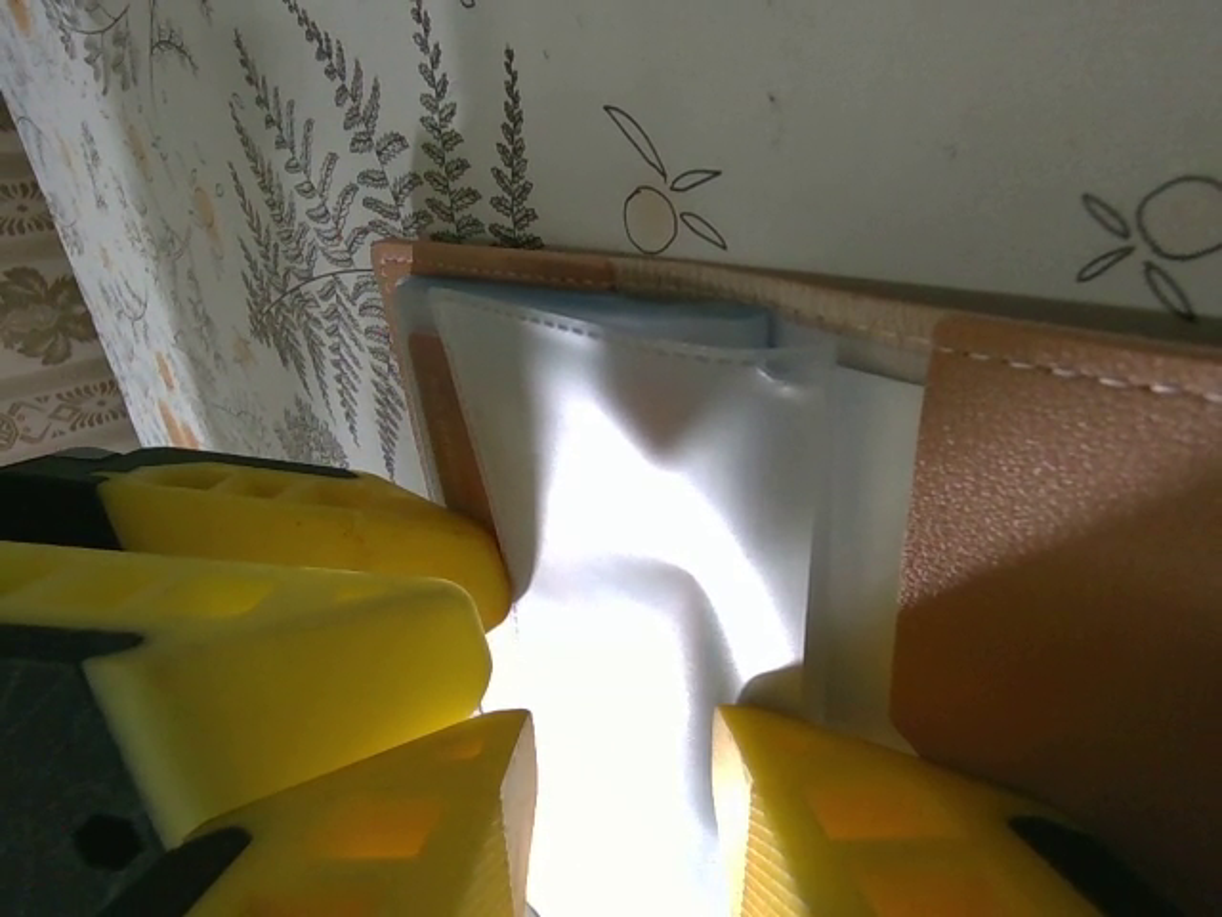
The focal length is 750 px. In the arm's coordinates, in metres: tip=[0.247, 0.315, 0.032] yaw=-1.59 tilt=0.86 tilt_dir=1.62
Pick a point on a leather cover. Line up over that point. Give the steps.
Leather cover: pixel (1051, 574)
Spot straight below the gripper: (689, 696)
Gap right in the picture: about 0.036 m
Gap up in the picture: about 0.038 m
Picture right, in the arm's axes = (cos(yaw), sin(yaw)) = (cos(-1.59), sin(-1.59)) = (-0.019, -1.000)
Picture up, in the arm's axes = (-sin(yaw), cos(yaw)) = (1.000, -0.019)
Move = gap right * picture right + gap up * picture up = 0.036 * (-0.019, -1.000) + 0.038 * (1.000, -0.019) = (0.037, -0.037) m
New position = tip + move = (0.247, 0.315) + (0.037, -0.037) = (0.284, 0.278) m
Length of the move = sqrt(0.037^2 + (-0.037)^2) = 0.052 m
Lined up before moving (within 0.02 m)? 0.052 >= 0.02, so no
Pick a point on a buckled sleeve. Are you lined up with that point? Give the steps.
Buckled sleeve: pixel (650, 554)
Spot straight below the gripper: (689, 696)
Gap right in the picture: about -0.006 m
Gap up in the picture: about 0.020 m
Picture right, in the arm's axes = (cos(yaw), sin(yaw)) = (cos(-1.59), sin(-1.59)) = (-0.019, -1.000)
Picture up, in the arm's axes = (-sin(yaw), cos(yaw)) = (1.000, -0.019)
Move = gap right * picture right + gap up * picture up = -0.006 * (-0.019, -1.000) + 0.020 * (1.000, -0.019) = (0.020, 0.006) m
New position = tip + move = (0.247, 0.315) + (0.020, 0.006) = (0.267, 0.321) m
Length of the move = sqrt(0.020^2 + 0.006^2) = 0.021 m
Lined up (within 0.02 m)? 0.021 >= 0.02, so no
